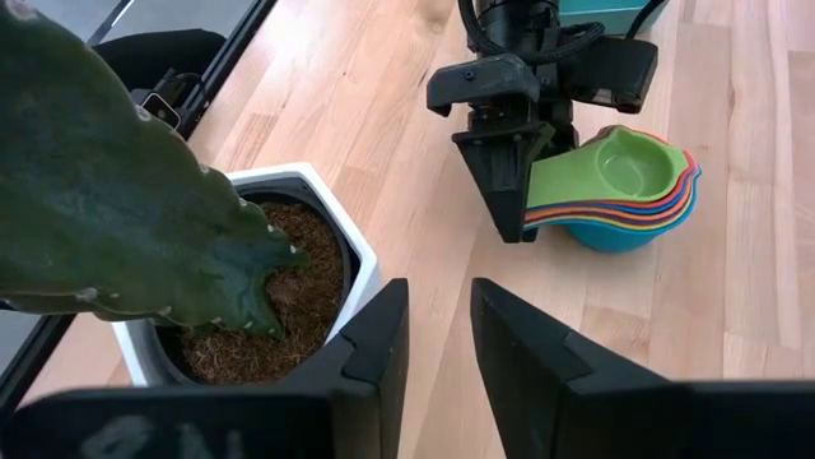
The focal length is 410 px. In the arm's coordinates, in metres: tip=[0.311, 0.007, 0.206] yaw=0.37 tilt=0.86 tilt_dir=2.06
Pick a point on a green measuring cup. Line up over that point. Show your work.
Green measuring cup: pixel (627, 166)
Going straight down, the gripper lands at: (463, 388)
Error right in the picture ~ 0.125 m
Error up in the picture ~ 0.136 m
Picture right, in the arm's axes = (cos(yaw), sin(yaw)) = (cos(0.37), sin(0.37)) = (0.932, 0.362)
Picture up, in the arm's axes = (-sin(yaw), cos(yaw)) = (-0.362, 0.932)
Move = error right * picture right + error up * picture up = 0.125 * (0.932, 0.362) + 0.136 * (-0.362, 0.932) = (0.067, 0.172) m
New position = tip + move = (0.311, 0.007) + (0.067, 0.172) = (0.378, 0.179) m
Distance to move = sqrt(0.067**2 + 0.172**2) = 0.185 m
Lined up already (within 0.02 m)? 0.185 >= 0.02, so no
